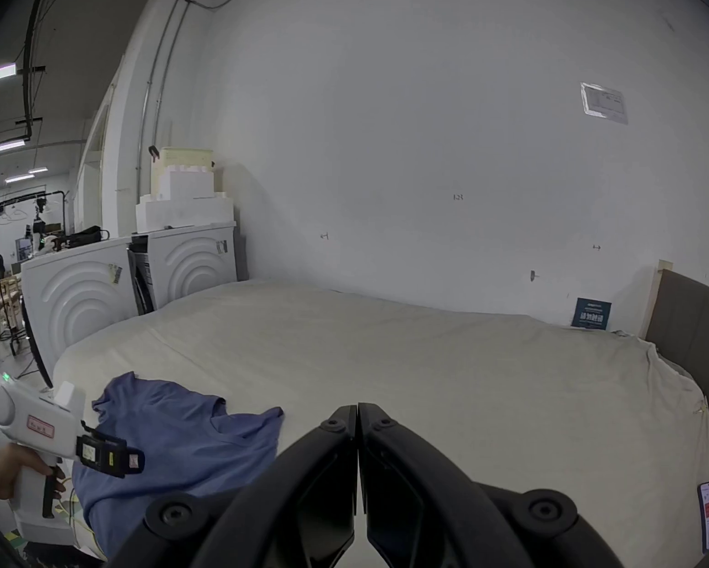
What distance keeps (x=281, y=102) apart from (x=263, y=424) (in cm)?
157.4

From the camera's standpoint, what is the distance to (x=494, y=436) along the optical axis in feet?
1.19

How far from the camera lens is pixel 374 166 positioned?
1.10 m

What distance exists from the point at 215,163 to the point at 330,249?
1.18 meters

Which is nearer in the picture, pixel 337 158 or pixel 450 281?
pixel 450 281

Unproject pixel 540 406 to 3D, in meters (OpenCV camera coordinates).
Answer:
(0.389, 0.254, 0.410)

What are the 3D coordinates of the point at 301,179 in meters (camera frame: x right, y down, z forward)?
(-0.283, -0.551, 1.293)

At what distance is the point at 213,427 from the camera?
38.3cm

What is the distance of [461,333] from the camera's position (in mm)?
781

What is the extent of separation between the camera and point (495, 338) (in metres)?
0.73

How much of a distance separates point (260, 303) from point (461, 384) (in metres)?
0.82

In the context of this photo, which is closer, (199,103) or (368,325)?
(368,325)

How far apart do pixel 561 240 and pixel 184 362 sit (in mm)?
1335

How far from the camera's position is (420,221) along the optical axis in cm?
105.7

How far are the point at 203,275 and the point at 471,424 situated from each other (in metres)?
1.41

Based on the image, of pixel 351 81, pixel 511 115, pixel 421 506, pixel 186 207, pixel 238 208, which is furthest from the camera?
pixel 238 208

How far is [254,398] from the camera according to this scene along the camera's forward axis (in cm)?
47.9

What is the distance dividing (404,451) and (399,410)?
1.433 ft

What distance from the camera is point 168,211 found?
107.8 cm

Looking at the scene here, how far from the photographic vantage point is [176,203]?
3.652 feet

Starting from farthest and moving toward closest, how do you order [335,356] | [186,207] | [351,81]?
1. [186,207]
2. [351,81]
3. [335,356]

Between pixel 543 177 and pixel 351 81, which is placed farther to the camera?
pixel 351 81

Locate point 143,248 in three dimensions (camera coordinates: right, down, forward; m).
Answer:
(-1.024, -0.181, 0.984)
